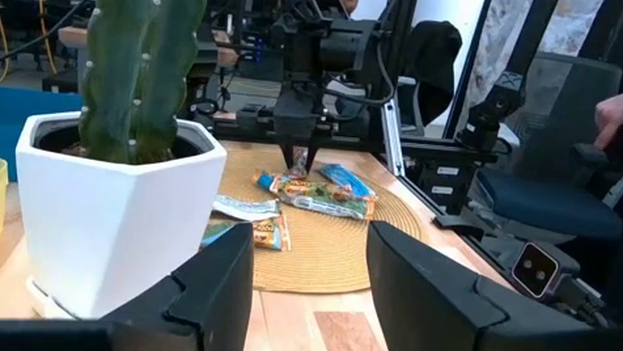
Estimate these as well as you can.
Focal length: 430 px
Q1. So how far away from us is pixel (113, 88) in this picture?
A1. 26 centimeters

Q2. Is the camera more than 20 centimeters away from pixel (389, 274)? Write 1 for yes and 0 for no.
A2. 0

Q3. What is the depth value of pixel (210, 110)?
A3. 73 centimeters

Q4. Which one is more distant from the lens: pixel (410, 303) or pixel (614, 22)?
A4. Pixel (614, 22)

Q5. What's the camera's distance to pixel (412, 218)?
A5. 60 centimeters

